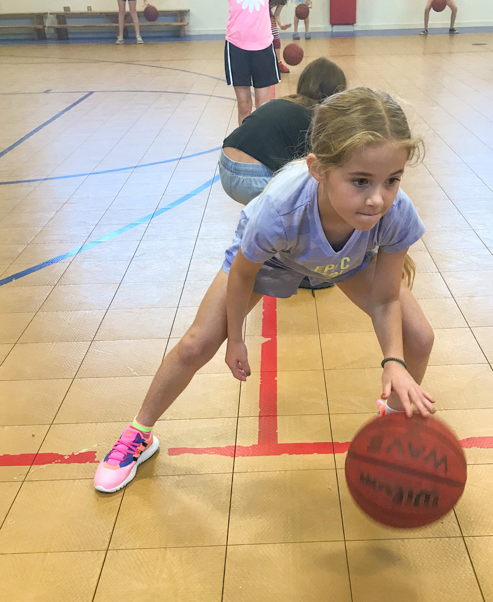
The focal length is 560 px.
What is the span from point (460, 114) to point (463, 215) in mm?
3072

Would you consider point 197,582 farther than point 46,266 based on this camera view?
No

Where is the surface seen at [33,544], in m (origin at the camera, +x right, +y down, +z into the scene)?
(-0.69, 0.79, 1.83)

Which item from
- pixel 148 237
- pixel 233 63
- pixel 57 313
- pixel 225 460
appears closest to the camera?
pixel 225 460

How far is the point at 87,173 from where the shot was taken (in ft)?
17.2

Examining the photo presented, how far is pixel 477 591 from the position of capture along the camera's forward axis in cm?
162

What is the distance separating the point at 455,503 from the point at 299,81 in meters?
2.05

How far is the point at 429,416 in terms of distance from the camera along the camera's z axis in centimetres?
154

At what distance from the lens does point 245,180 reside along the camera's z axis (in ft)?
9.25

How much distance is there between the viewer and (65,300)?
10.5ft

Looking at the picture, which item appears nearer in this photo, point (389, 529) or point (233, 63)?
point (389, 529)

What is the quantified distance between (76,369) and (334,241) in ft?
4.95

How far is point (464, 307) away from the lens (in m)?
2.91

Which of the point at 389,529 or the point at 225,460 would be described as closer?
the point at 389,529

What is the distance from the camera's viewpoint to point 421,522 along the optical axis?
1502mm

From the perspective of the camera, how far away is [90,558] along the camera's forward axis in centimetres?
178

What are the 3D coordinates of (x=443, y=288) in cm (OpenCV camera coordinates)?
(108, -7, 310)

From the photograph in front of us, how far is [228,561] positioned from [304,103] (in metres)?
2.03

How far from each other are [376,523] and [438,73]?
28.2ft

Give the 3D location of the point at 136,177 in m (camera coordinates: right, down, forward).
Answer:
(-0.99, -1.10, 5.05)

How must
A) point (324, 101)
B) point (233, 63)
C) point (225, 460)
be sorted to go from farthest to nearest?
point (233, 63) → point (225, 460) → point (324, 101)

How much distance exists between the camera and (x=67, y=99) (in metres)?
8.20

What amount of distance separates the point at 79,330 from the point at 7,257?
1115 millimetres
